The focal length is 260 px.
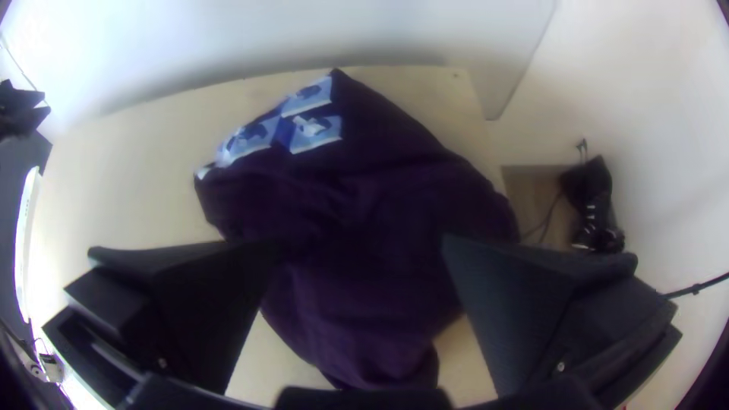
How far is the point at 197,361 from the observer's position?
46 millimetres

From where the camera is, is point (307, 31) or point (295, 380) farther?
point (307, 31)

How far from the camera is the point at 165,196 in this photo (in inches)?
11.04

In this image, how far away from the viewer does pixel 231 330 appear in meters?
0.07

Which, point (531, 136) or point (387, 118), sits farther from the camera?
point (531, 136)

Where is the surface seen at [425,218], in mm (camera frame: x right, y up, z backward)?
(50, -37, -212)

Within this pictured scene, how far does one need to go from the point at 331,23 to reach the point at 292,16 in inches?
3.27

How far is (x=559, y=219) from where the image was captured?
1085 millimetres

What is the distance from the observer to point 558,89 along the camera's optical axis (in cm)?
60.8

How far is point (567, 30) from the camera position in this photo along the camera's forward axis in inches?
16.14

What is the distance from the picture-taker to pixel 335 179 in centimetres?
24.2

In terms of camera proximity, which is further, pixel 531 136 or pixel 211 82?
pixel 531 136

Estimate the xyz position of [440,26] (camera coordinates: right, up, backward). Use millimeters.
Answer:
(162, 316, -477)

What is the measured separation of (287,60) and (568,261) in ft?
2.09

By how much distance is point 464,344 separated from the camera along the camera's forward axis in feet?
0.69

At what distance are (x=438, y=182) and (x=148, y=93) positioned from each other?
0.86 m

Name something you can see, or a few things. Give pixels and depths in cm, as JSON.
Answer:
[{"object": "t-shirt", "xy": [364, 190], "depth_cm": 23.3}]

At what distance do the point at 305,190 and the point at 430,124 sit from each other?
0.18 m
